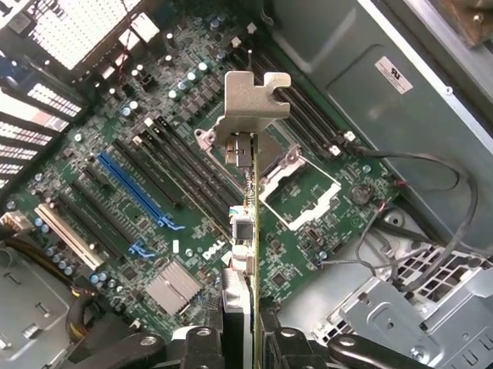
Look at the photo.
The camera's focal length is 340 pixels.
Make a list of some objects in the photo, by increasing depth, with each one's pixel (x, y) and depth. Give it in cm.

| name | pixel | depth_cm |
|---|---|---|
| black cable | [75, 328] | 28.5 |
| black cable | [26, 249] | 33.0 |
| green motherboard | [137, 181] | 34.5 |
| silver heatsink | [172, 289] | 34.5 |
| black cable | [380, 224] | 36.3 |
| black cable | [376, 234] | 37.0 |
| black cable | [434, 237] | 37.4 |

